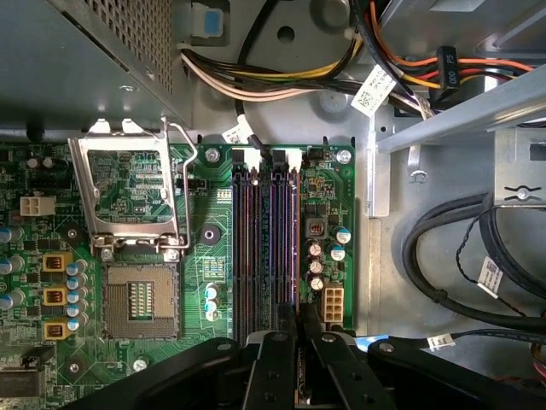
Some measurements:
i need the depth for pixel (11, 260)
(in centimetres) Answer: ~17.6cm
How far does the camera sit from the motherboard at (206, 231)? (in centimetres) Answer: ~18.4cm
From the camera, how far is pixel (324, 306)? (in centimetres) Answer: ~17.8cm
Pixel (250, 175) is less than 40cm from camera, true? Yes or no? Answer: Yes
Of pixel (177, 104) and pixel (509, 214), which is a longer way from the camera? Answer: Pixel (509, 214)
